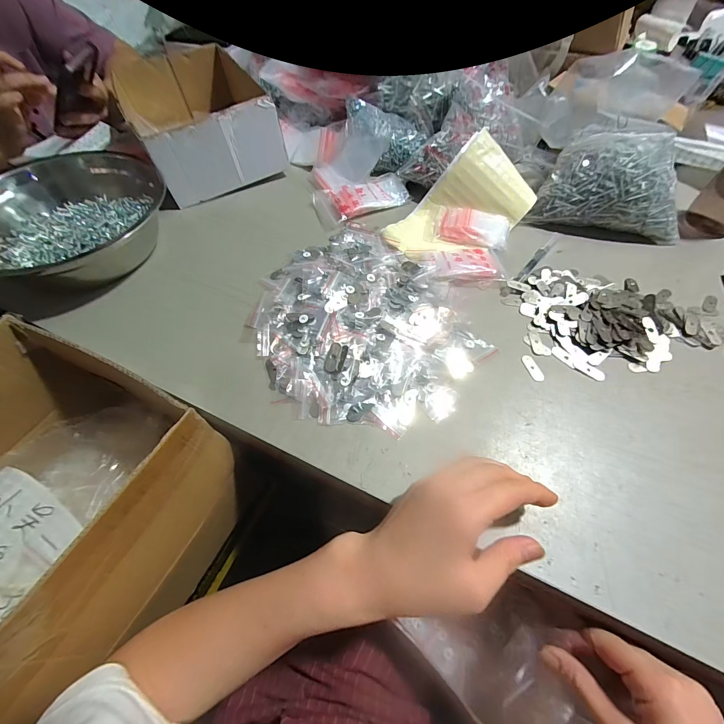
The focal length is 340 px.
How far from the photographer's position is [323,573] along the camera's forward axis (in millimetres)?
237

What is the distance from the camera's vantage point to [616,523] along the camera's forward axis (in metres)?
0.286

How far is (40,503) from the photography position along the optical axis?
379 millimetres

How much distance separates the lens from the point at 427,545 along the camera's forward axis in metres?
0.218

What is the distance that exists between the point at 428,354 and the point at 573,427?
0.512 feet

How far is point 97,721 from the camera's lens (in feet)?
0.674

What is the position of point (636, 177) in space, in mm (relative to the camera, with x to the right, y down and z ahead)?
(346, -232, 425)

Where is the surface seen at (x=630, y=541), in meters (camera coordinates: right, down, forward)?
(0.222, 0.148, 0.279)

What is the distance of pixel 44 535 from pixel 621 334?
26.69 inches

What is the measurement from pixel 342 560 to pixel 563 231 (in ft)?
1.693

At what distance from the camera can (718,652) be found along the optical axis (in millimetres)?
242

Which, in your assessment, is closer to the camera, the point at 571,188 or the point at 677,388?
the point at 677,388

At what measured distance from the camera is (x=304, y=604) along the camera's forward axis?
23.0 cm

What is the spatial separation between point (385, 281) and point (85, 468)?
1.541ft

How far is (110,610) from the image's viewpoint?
28.2cm

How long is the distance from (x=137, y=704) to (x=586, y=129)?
2.365 feet

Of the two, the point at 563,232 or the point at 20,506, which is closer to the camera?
the point at 20,506

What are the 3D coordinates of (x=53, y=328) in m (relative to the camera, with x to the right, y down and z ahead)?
(-0.353, -0.039, 0.386)

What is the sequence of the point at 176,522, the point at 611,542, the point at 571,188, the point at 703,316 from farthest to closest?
the point at 571,188 > the point at 703,316 > the point at 176,522 > the point at 611,542

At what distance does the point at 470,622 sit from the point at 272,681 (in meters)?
0.220

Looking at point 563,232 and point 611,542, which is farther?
point 563,232

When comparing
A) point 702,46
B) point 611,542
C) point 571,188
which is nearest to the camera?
point 611,542

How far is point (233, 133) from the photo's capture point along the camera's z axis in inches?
18.68
